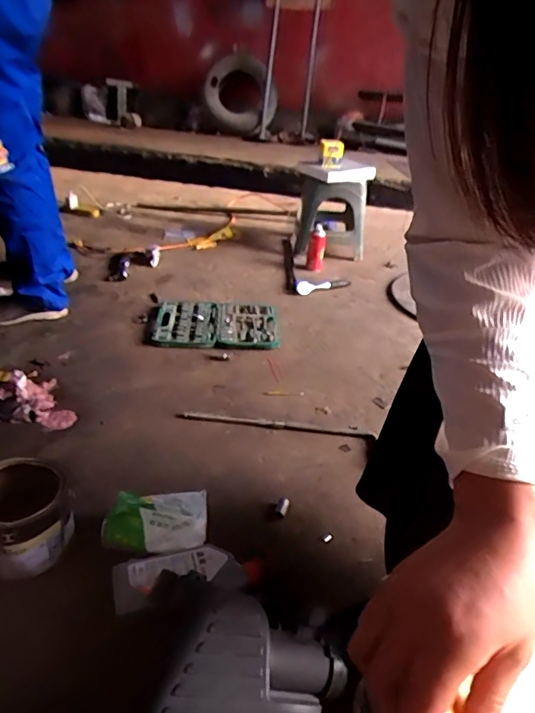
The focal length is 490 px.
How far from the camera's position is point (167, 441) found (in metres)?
1.14

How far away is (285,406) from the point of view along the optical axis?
129.4 cm

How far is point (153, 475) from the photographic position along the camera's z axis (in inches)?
39.49

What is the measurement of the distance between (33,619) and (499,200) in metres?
0.88

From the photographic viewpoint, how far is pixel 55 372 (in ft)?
4.48

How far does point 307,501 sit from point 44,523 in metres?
0.51

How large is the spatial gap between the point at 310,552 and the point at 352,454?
293mm

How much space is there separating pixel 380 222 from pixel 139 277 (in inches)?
49.43

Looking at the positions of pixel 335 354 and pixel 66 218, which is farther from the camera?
pixel 66 218

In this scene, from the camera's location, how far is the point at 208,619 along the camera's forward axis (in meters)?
0.64

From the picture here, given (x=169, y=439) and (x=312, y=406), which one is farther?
(x=312, y=406)

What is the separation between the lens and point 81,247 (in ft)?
6.78

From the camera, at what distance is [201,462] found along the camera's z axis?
3.483ft

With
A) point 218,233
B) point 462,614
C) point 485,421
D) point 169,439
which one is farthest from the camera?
point 218,233

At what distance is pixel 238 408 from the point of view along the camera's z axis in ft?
4.20

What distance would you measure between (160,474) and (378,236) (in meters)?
1.59

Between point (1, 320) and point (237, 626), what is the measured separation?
1268 mm

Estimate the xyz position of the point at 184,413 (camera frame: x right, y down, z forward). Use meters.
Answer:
(-0.208, 0.144, 1.238)

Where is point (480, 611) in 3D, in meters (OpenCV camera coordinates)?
(0.114, 0.137, 0.264)

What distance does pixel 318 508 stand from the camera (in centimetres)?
103.4

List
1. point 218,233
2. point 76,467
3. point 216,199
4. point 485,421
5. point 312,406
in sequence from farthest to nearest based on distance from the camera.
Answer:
point 216,199
point 218,233
point 312,406
point 76,467
point 485,421

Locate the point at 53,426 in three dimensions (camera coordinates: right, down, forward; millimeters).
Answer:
(-512, 169, 1180)

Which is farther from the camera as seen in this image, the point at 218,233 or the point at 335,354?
the point at 218,233
